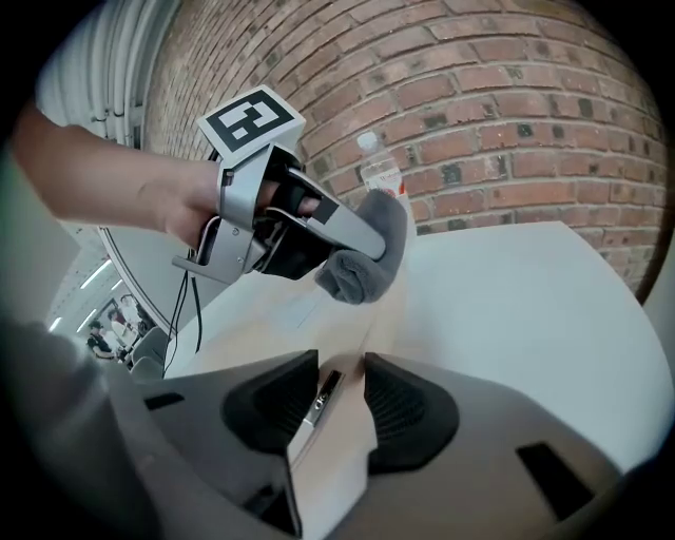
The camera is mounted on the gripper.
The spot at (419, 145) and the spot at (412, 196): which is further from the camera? The spot at (412, 196)
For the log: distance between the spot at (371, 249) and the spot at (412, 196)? About 265 mm
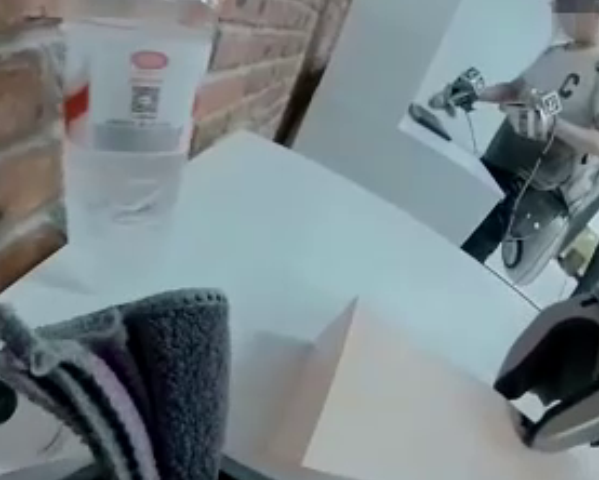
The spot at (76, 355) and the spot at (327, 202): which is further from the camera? The spot at (327, 202)
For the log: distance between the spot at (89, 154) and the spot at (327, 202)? About 325 mm
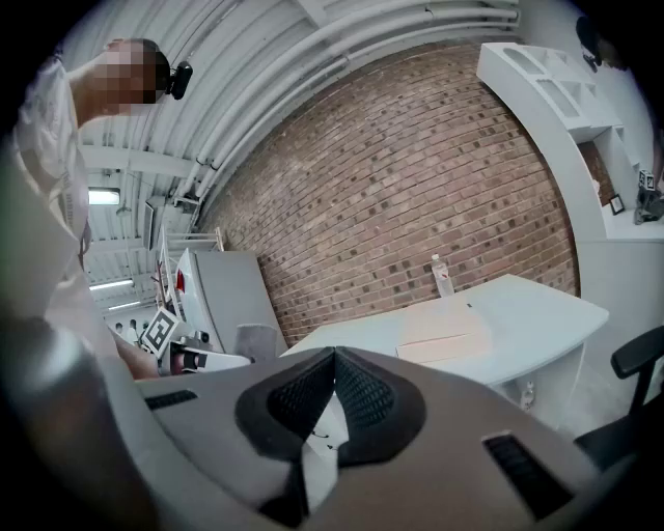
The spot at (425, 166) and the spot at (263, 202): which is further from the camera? The spot at (263, 202)
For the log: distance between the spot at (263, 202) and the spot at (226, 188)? About 802 mm
